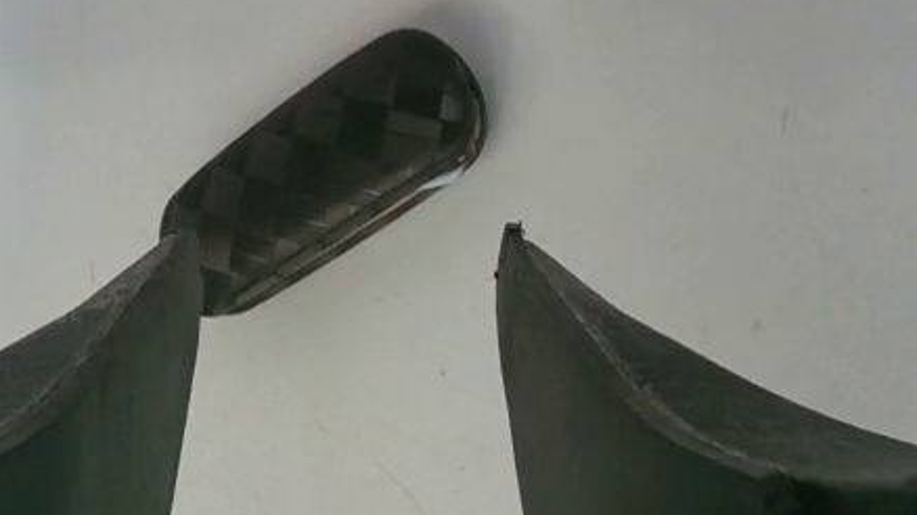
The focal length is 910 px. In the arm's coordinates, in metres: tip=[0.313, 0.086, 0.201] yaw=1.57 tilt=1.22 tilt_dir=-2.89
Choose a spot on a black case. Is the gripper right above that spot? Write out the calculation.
Black case: at (369, 139)
Going straight down, the gripper lands at: (666, 323)
Gap right in the image: about -0.095 m
Gap up in the image: about 0.070 m
Image right, in the arm's axes = (cos(yaw), sin(yaw)) = (cos(1.57), sin(1.57)) = (0.001, 1.000)
Image up, in the arm's axes = (-sin(yaw), cos(yaw)) = (-1.000, 0.001)
Move = gap right * image right + gap up * image up = -0.095 * (0.001, 1.000) + 0.070 * (-1.000, 0.001) = (-0.070, -0.095) m
Goal = tip + move = (0.313, 0.086) + (-0.070, -0.095) = (0.243, -0.009) m
Distance to move = sqrt((-0.070)^2 + (-0.095)^2) = 0.118 m
Lined up (within 0.02 m)? 0.118 >= 0.02, so no
